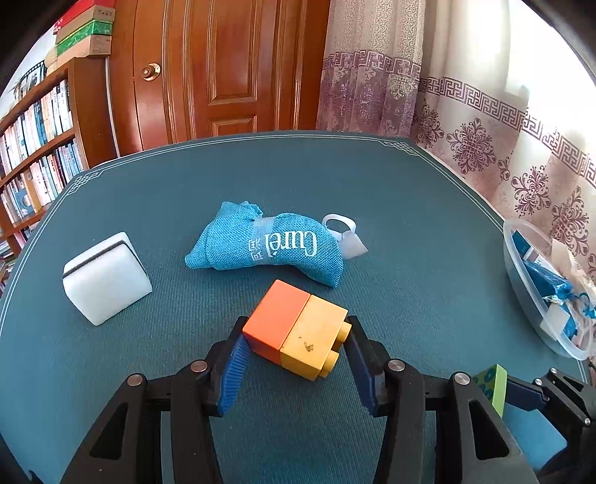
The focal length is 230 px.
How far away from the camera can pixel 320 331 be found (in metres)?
0.096

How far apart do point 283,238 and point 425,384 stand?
0.107 metres

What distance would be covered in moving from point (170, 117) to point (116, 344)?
877 mm

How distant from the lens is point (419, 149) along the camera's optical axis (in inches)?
16.70

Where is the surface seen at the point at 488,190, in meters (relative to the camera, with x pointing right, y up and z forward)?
(0.411, 0.154, 0.356)

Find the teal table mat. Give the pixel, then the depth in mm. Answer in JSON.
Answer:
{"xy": [410, 209], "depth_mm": 246}

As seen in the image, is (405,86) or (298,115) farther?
(298,115)

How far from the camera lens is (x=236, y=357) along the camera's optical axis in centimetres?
8.9

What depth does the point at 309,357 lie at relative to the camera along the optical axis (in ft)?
0.292

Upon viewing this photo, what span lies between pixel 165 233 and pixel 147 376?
131 mm

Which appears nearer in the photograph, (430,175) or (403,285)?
(403,285)

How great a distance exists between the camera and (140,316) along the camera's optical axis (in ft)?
0.429

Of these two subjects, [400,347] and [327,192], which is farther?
[327,192]

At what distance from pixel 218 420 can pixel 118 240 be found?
12.7 centimetres

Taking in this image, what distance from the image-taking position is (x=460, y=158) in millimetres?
396

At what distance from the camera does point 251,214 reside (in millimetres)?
148

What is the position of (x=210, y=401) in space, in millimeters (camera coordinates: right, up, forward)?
(-30, -47, 63)

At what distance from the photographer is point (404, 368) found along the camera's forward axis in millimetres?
73
